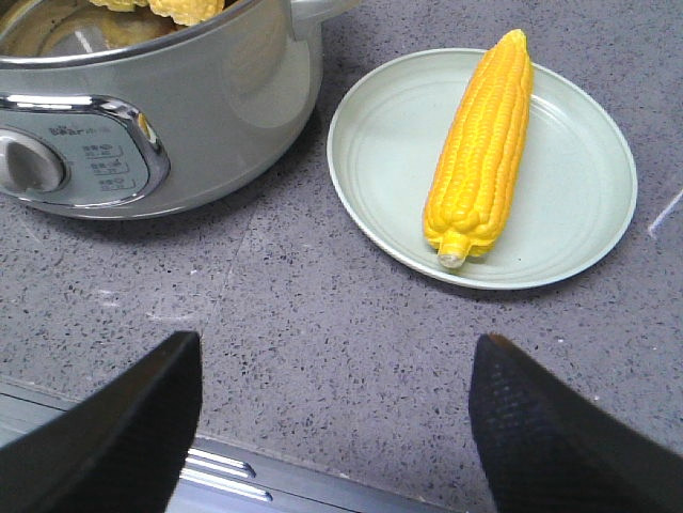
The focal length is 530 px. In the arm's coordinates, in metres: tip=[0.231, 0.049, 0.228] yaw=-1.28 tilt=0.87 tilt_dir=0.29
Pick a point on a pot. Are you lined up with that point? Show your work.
Pot: pixel (129, 122)
Where the gripper would land if it went straight down: (332, 461)
Gap right in the picture: about -0.098 m
Gap up in the picture: about 0.135 m
Picture right, in the arm's axes = (cos(yaw), sin(yaw)) = (cos(-1.28), sin(-1.28)) = (0.287, -0.958)
Picture up, in the arm's axes = (-sin(yaw), cos(yaw)) = (0.958, 0.287)
Move = gap right * picture right + gap up * picture up = -0.098 * (0.287, -0.958) + 0.135 * (0.958, 0.287) = (0.101, 0.133) m
Goal = tip + move = (0.231, 0.049) + (0.101, 0.133) = (0.332, 0.182) m
Length of the move = sqrt(0.101^2 + 0.133^2) = 0.167 m
Lined up (within 0.02 m)? 0.167 >= 0.02, so no
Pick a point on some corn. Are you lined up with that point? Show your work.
Corn: pixel (467, 203)
Where the gripper would land if it went straight down: (332, 461)
Gap right in the picture: about 0.072 m
Gap up in the picture: about 0.130 m
Picture right, in the arm's axes = (cos(yaw), sin(yaw)) = (cos(-1.28), sin(-1.28)) = (0.287, -0.958)
Picture up, in the arm's axes = (-sin(yaw), cos(yaw)) = (0.958, 0.287)
Move = gap right * picture right + gap up * picture up = 0.072 * (0.287, -0.958) + 0.130 * (0.958, 0.287) = (0.145, -0.032) m
Goal = tip + move = (0.231, 0.049) + (0.145, -0.032) = (0.376, 0.017) m
Length of the move = sqrt(0.145^2 + (-0.032)^2) = 0.148 m
Lined up (within 0.02 m)? 0.148 >= 0.02, so no
